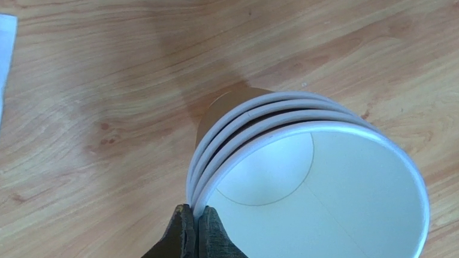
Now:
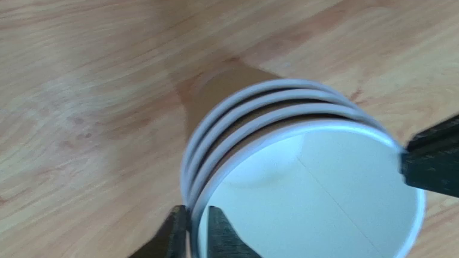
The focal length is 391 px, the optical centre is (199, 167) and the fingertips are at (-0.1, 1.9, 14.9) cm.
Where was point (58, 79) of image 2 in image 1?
[88, 85]
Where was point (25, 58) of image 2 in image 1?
[59, 62]
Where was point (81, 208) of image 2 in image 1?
[98, 211]
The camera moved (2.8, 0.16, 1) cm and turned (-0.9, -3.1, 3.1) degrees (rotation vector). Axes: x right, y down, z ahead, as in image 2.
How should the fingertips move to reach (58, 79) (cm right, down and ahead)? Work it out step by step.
In image 1: (88, 85)
Lens distortion: small
Without the rotation = (88, 85) rotated by (0.9, 3.1, -3.1) degrees = (106, 85)
Disparity in x = 106 − 58 = 48 px
Pixels from centre = 106 − 199 = -93 px
Depth = (focal length × move right − pixels from centre × move ahead) ÷ disparity = (391 × 2.8 − (-93) × 1) ÷ 48 = (1094.8 − (-93)) ÷ 48 = 1187.8 ÷ 48 = 24.7 cm
Right of the camera = (x − centre x) × depth ÷ focal length = (58 − 199) × 24.7 ÷ 391 = -8.9 cm
Down from the camera = (y − centre y) × depth ÷ focal length = (79 − 167) × 24.7 ÷ 391 = -5.6 cm
Offset = (right, down, depth) − fingertips = (-8.9, -5.6, 24.7) − (-0.1, 1.9, 14.9) = (-8.8, -7.5, 9.8) cm
Between the fingers? no
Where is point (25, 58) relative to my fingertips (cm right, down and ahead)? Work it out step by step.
In image 1: (59, 62)
Lens distortion: small
Without the rotation = (59, 62) rotated by (0.9, 3.1, -3.1) degrees = (76, 64)
Disparity in x = 76 − 25 = 51 px
Pixels from centre = 76 − 199 = -123 px
Depth = (focal length × move right − pixels from centre × move ahead) ÷ disparity = (391 × 2.8 − (-123) × 1) ÷ 51 = (1094.8 − (-123)) ÷ 51 = 1217.8 ÷ 51 = 23.9 cm
Right of the camera ≈ -10.8 cm
Down from the camera ≈ -6.8 cm
Offset = (right, down, depth) − fingertips = (-10.8, -6.8, 23.9) − (-0.1, 1.9, 14.9) = (-10.7, -8.7, 9.0) cm
Between the fingers? no
